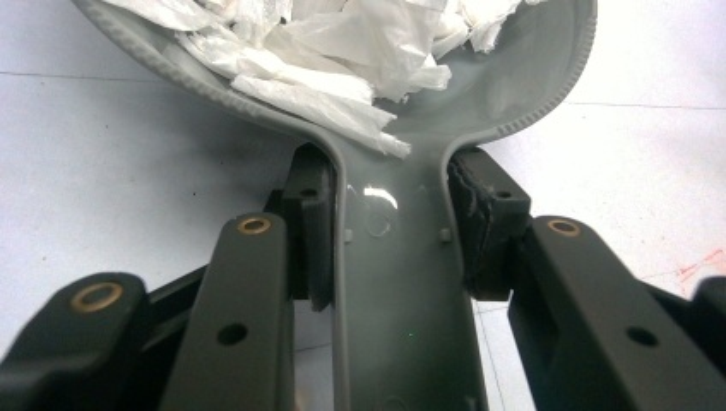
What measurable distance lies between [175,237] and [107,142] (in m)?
0.036

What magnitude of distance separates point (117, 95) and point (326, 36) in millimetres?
71

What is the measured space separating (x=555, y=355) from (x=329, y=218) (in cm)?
5.0

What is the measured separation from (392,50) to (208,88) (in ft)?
0.160

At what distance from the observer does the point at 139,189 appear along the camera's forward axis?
4.37 inches

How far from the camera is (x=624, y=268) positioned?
0.208 ft

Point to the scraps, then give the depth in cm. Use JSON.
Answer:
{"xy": [343, 52], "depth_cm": 10.5}

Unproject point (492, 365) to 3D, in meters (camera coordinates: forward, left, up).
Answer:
(0.127, -0.044, -0.055)

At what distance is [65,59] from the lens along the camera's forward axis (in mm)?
117

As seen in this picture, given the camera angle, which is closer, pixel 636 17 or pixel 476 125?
pixel 476 125

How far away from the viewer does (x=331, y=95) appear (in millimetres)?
98

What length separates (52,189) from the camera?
10.4cm

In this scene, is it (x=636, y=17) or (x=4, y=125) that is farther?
(x=636, y=17)

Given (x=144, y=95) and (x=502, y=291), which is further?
(x=144, y=95)

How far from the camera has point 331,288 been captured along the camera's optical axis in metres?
0.083

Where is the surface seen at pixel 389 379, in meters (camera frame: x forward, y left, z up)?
(0.075, -0.005, -0.035)

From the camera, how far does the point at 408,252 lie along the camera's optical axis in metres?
0.087

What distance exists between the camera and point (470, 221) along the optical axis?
8.4cm
